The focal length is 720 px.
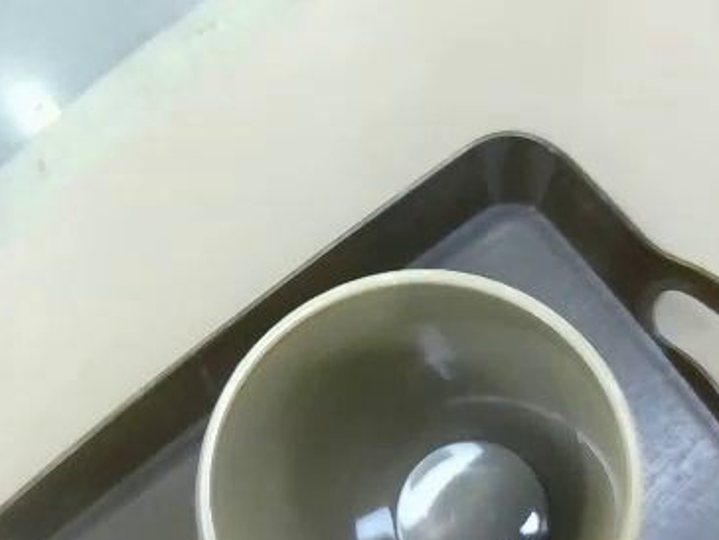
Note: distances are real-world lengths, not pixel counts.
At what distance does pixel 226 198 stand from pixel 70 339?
0.100 m

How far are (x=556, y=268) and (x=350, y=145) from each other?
113mm

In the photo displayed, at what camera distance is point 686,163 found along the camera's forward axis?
1.059 feet

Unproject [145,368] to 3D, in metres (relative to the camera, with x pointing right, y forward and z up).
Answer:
(-0.097, 0.310, -0.043)

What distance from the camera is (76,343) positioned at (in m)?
0.319

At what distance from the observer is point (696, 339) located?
0.957 feet

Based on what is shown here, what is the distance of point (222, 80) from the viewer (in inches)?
14.34

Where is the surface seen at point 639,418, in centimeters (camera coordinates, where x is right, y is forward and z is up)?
(11.7, 28.0, -6.0)

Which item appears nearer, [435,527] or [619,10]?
[435,527]

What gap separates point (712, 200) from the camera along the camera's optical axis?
31.5 cm

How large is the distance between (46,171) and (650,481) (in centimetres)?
138.8

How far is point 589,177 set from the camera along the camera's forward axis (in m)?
0.314

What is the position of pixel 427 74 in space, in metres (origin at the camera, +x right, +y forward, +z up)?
(0.034, 0.353, 0.099)

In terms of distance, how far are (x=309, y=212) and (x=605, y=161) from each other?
0.142m

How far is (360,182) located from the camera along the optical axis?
33.3 cm

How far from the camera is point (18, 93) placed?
1.469m

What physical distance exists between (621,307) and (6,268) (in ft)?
0.978

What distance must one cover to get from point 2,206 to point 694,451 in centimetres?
142.9

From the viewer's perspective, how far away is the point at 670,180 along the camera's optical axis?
320 mm
